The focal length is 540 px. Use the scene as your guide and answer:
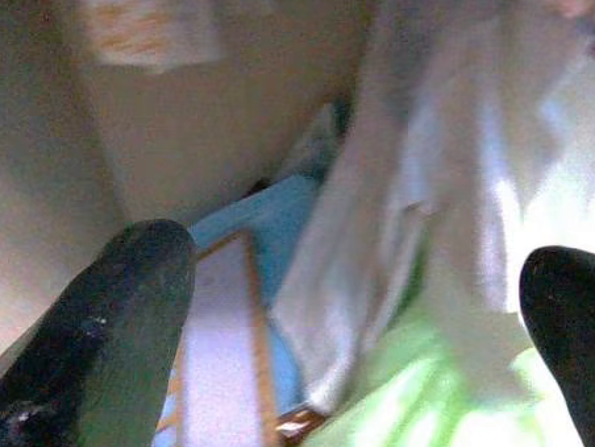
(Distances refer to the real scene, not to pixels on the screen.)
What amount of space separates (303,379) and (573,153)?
0.313 meters

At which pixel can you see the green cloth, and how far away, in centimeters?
(508,434), 27.7 centimeters

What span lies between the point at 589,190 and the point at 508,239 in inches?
1.59

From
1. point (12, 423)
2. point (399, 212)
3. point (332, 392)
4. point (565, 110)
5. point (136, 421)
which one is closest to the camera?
point (12, 423)

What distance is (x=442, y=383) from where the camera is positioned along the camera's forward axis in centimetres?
30.9

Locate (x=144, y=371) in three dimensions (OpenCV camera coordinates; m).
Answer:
(-0.022, 0.022, 0.080)

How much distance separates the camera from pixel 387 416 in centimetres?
32.6

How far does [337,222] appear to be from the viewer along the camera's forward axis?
18.50 inches

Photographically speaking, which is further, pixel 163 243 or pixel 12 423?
pixel 163 243

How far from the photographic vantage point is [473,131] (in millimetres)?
235

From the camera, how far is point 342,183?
0.469 meters

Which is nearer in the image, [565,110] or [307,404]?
[565,110]

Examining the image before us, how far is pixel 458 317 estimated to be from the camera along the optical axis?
28.9 cm

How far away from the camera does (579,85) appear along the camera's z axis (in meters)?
0.188

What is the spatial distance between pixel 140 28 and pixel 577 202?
290 mm

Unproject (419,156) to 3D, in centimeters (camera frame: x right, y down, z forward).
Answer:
(6.7, -3.7, 29.0)

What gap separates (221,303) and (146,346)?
0.453 metres

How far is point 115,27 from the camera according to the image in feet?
1.205
